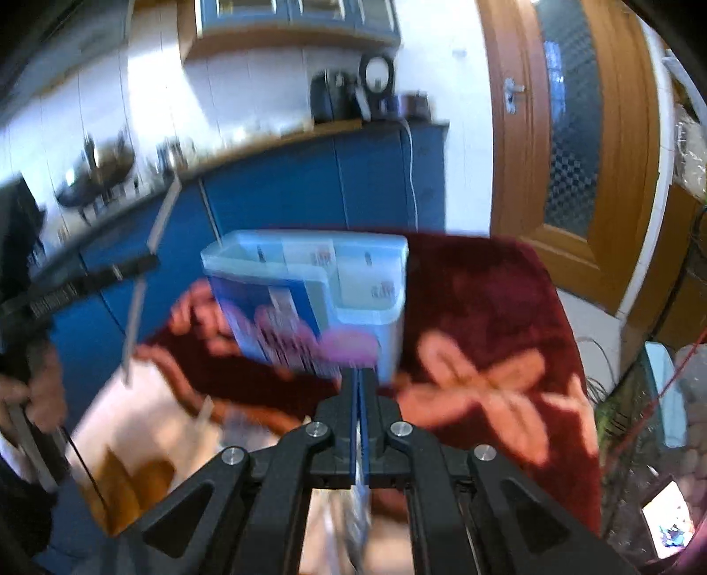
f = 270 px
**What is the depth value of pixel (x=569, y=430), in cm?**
16.0 cm

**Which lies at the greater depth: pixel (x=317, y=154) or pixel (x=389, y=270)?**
Pixel (x=317, y=154)

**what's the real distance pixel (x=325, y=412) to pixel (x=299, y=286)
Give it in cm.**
11.7 cm

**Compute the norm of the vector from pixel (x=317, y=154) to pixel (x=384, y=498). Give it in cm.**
90.1 cm

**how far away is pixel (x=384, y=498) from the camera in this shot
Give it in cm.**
15.8 cm

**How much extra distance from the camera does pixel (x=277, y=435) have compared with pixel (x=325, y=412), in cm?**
11.8 cm

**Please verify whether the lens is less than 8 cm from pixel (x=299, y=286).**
No

